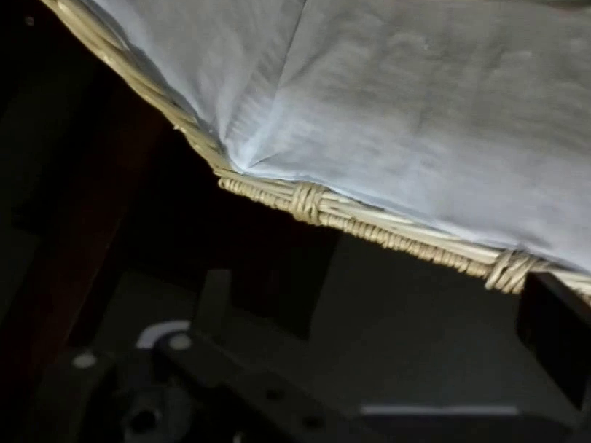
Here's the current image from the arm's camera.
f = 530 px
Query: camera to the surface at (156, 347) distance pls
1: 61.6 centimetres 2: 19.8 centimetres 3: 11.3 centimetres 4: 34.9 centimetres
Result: 3
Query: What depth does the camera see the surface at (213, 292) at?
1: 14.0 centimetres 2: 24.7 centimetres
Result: 1
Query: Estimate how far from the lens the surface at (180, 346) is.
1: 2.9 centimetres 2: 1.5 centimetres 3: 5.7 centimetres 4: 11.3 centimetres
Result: 4
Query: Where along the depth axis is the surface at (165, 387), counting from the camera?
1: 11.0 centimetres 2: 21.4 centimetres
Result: 1
